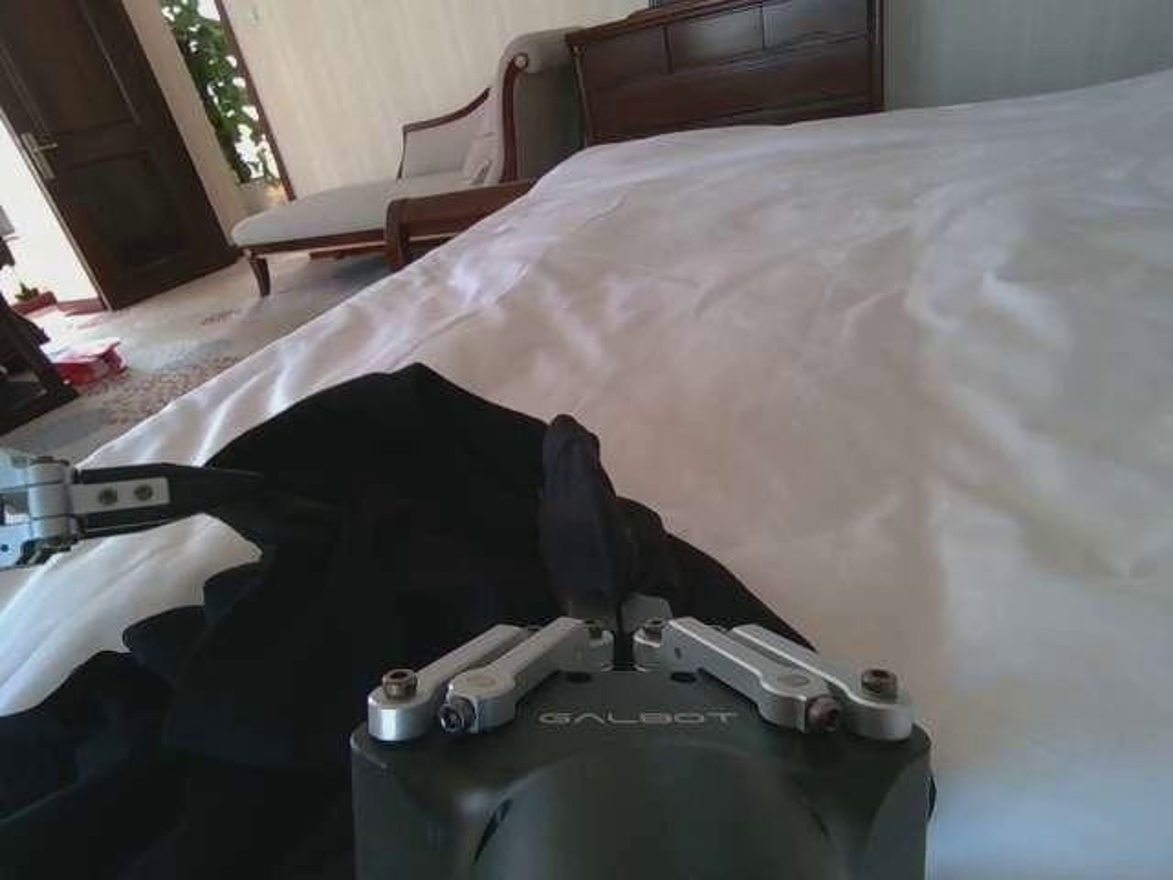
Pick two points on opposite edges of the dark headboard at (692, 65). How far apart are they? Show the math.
Real size ≈ 111.9 cm
Edge pixels: (580, 78), (882, 45)
Size in pixels = √((882 - 580)² + (78 - 45)²) = 304 px
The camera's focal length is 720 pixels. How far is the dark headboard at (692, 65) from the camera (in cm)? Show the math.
Distance from the camera = focal length × real size / size in pixels = 720 × 111.9 / 304 = 265.0 cm
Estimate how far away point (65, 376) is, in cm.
297.0
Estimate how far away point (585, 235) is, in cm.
85.7
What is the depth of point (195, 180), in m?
4.564
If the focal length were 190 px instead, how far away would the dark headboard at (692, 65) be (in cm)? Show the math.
Distance from the camera = focal length × real size / size in pixels = 190 × 111.9 / 304 = 69.9 cm
